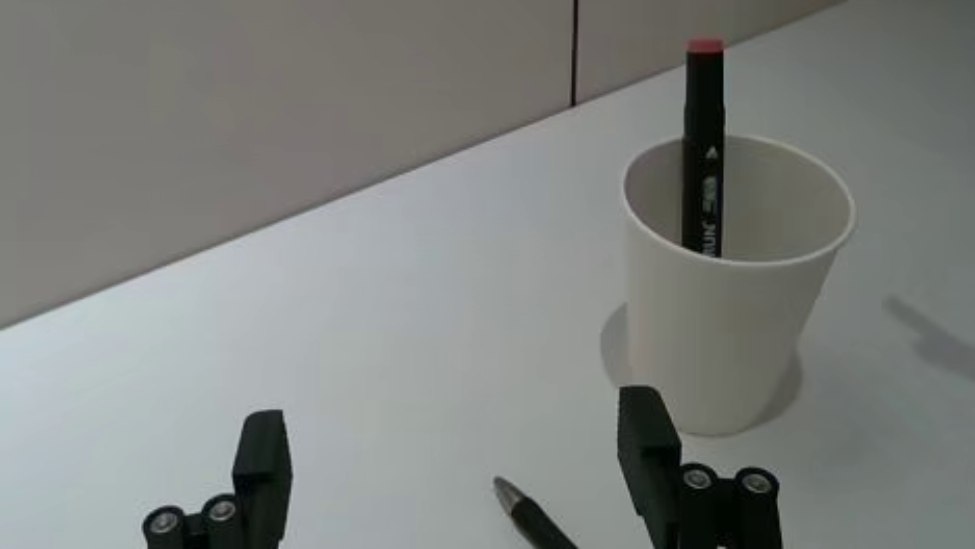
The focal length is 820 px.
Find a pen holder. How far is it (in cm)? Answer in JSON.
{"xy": [714, 321], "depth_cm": 30.5}
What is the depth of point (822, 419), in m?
0.356
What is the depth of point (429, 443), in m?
0.357
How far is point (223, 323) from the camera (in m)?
0.421
